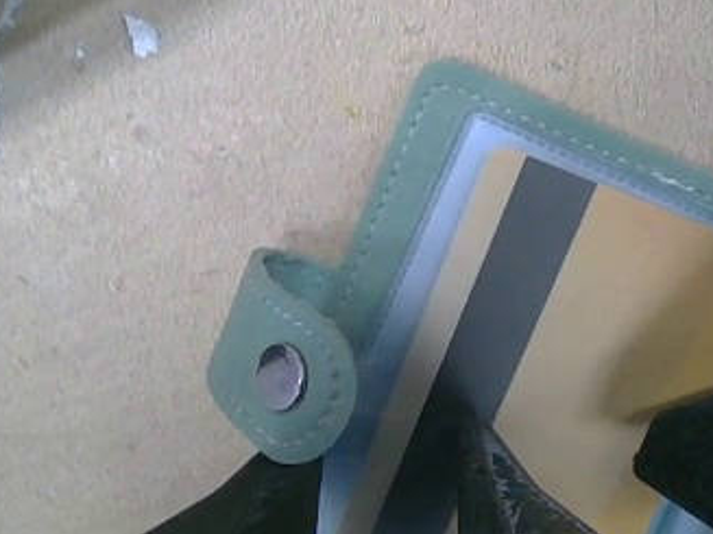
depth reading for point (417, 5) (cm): 14
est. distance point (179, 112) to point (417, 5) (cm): 4
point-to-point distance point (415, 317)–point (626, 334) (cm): 4
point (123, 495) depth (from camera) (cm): 17
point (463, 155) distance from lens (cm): 15
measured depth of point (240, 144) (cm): 15
